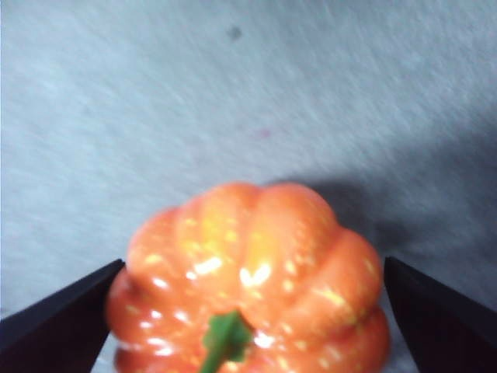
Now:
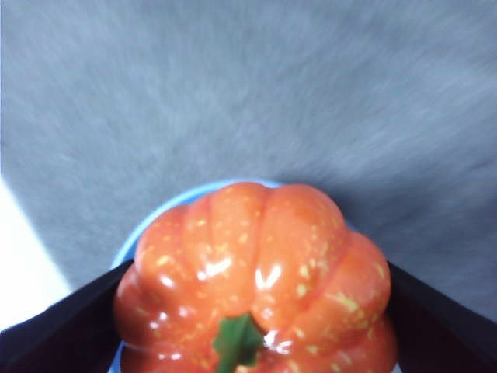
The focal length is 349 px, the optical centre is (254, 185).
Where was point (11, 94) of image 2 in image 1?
[24, 231]
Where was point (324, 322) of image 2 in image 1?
moved
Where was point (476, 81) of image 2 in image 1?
out of view
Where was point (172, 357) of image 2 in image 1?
moved
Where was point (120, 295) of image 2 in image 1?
on the gripper
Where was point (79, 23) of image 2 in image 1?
[143, 138]
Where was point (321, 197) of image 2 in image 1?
moved
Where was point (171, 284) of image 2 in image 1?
moved
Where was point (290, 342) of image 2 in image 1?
moved
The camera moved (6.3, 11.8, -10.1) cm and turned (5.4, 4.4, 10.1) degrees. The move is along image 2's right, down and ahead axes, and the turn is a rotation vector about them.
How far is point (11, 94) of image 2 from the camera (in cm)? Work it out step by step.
Match in image 1: (24, 231)
Lens distortion: small
Without the rotation = (24, 231) rotated by (-5.4, -4.4, -10.1) degrees = (-7, 314)
Shift in y = 314 - 94 = 220 px
Pixels from centre = 314 - 185 = 129 px
Depth = (focal length × move down - pixels from centre × move ahead) / shift = (349 × 11.8 - 129 × (-10.1)) / 220 = (4118.2 - (-1302.9)) / 220 = 5421.1 / 220 = 24.6 cm
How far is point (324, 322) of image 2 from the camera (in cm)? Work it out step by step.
Match in image 1: it moved, so can't triangulate
Depth by eye ≈ 8.0 cm
